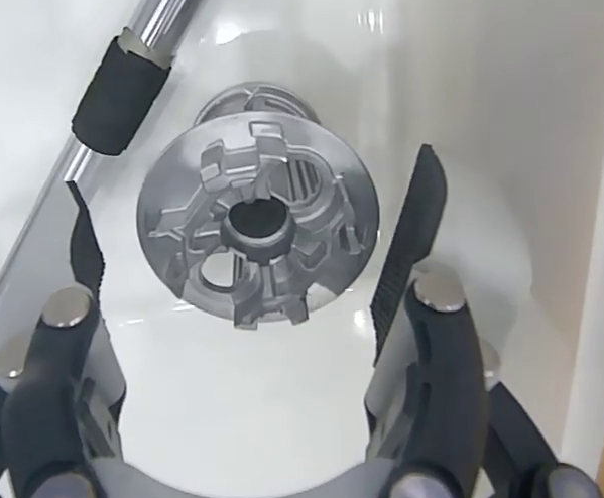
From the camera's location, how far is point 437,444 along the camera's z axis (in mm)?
74

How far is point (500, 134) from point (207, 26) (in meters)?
0.111

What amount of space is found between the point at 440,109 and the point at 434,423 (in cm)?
12.0

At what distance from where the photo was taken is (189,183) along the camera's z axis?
0.358 feet

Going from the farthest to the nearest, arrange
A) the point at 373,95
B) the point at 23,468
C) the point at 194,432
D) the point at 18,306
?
the point at 194,432 → the point at 373,95 → the point at 18,306 → the point at 23,468

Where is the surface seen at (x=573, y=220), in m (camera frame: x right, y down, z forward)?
(0.105, -0.010, 0.199)

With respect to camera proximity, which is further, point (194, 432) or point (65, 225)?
point (194, 432)

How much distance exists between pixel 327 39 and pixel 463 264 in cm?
9.0

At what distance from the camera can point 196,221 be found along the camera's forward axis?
113 millimetres

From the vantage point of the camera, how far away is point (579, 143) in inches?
7.11

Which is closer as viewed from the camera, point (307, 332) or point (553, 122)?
point (553, 122)

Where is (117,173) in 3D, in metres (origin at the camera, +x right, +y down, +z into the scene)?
(-0.068, -0.025, 0.169)

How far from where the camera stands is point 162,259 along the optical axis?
11.7cm

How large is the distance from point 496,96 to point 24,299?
155 mm

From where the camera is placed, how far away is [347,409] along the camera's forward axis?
24.9 centimetres

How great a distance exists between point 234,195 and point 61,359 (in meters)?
0.048

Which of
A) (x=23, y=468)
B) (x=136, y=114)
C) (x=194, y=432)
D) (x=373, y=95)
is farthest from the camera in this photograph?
(x=194, y=432)

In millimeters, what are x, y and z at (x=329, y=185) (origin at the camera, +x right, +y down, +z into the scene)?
(5, -13, 113)

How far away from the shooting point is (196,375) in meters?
0.226

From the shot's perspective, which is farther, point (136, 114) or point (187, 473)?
point (187, 473)

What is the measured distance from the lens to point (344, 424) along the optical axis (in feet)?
0.836

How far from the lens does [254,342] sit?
219mm
